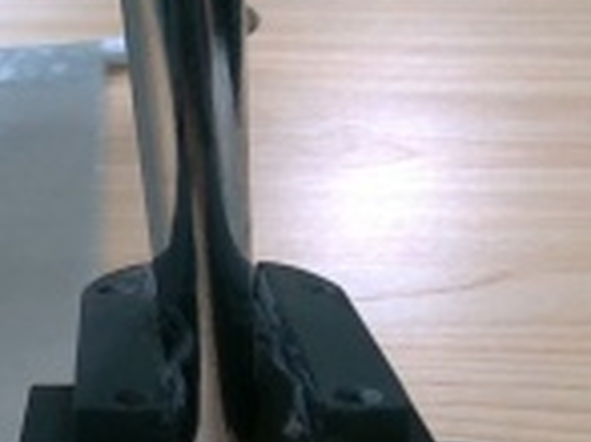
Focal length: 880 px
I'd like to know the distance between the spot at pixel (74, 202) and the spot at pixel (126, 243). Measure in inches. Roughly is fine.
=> 1 in
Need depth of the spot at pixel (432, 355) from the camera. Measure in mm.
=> 234 mm
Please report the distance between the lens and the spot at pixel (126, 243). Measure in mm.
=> 265 mm
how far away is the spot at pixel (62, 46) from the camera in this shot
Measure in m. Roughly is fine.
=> 0.37 m
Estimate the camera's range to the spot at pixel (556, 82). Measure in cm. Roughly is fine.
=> 35 cm
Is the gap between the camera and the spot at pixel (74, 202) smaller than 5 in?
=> no
